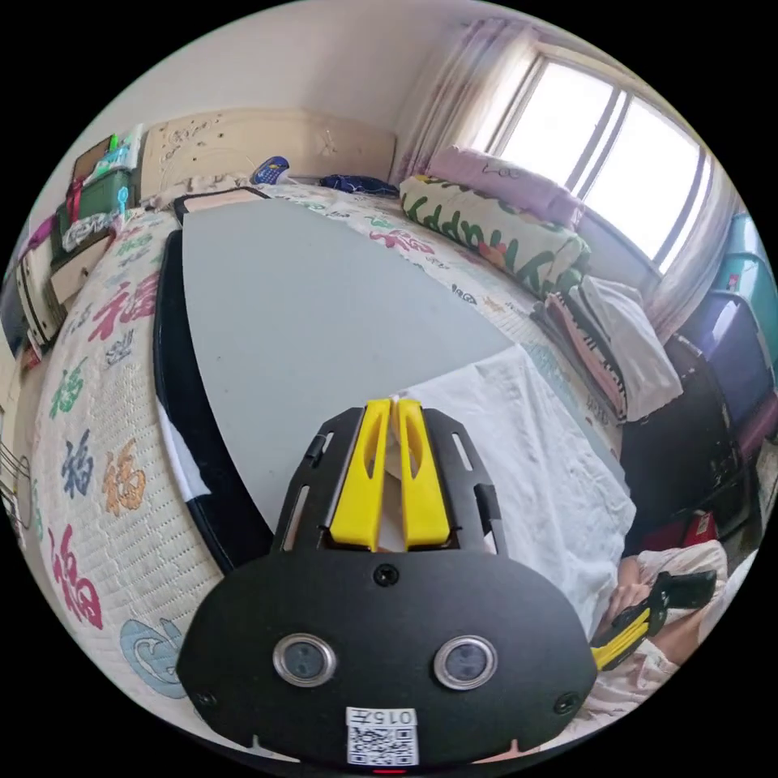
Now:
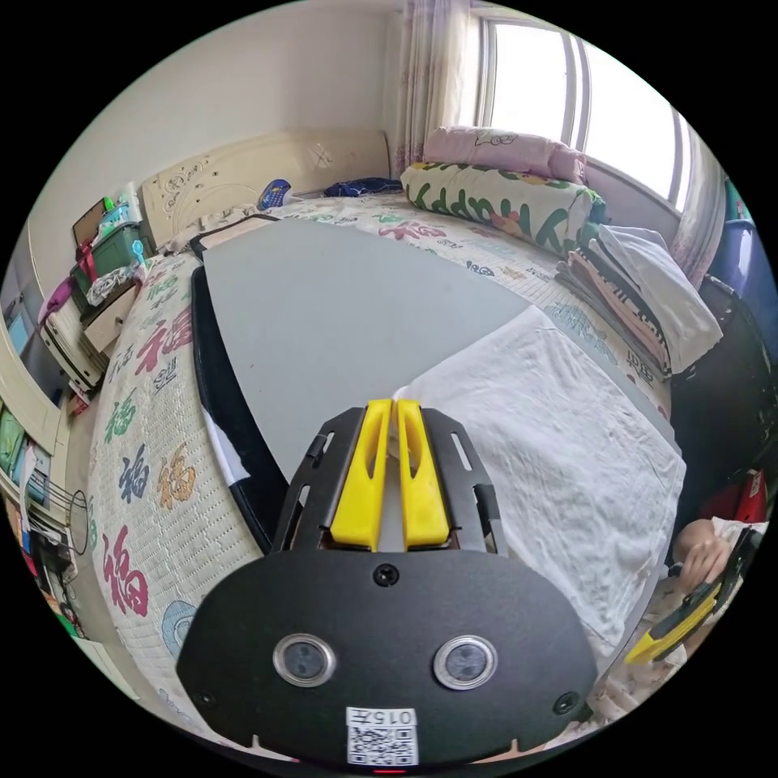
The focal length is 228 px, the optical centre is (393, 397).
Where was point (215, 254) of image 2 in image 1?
[197, 220]
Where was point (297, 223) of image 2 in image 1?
[288, 206]
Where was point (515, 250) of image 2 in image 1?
[496, 282]
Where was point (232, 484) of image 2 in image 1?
[190, 499]
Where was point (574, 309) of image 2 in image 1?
[544, 349]
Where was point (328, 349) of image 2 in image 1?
[307, 355]
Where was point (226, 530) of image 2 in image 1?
[183, 551]
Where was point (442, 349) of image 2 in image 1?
[425, 374]
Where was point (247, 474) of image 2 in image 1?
[207, 490]
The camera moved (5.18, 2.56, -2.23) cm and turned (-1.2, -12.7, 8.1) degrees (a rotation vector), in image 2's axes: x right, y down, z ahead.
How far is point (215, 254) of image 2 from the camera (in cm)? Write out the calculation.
In image 1: (197, 220)
Lens distortion: too large to triangulate
Depth ≈ 90.0 cm
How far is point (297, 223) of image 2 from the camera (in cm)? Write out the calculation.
In image 1: (288, 206)
Lens distortion: too large to triangulate
Depth ≈ 111.6 cm
